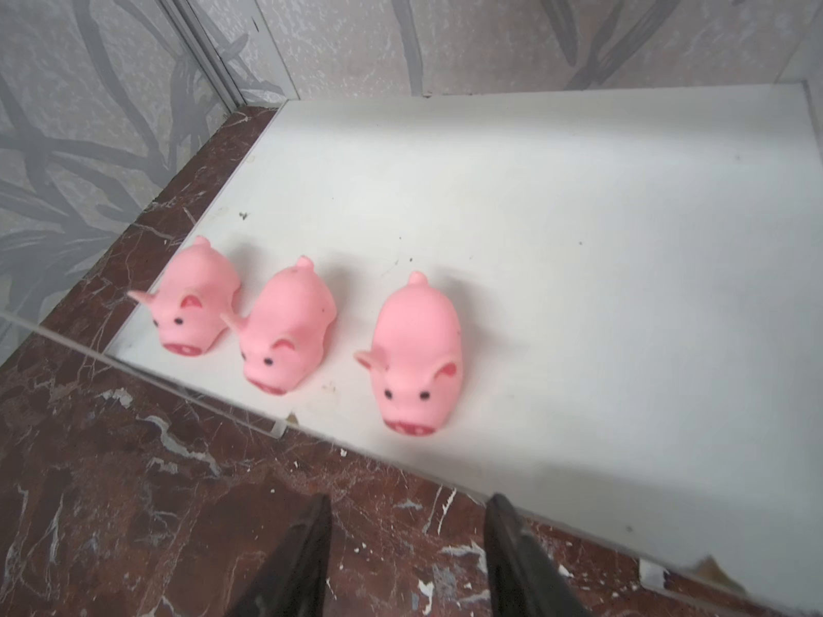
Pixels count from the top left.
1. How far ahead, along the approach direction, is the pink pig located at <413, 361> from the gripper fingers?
roughly 2.7 centimetres
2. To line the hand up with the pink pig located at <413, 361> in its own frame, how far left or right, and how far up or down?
right by 0.5 centimetres; up by 2.6 centimetres
